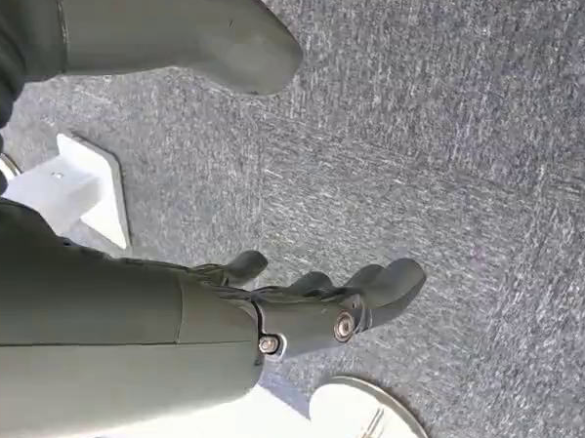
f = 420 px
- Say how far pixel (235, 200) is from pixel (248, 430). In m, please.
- approx. 0.800m
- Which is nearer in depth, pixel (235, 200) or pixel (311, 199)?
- pixel (311, 199)
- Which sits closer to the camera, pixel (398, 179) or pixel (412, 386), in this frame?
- pixel (398, 179)
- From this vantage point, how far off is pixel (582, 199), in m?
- approx. 0.537m
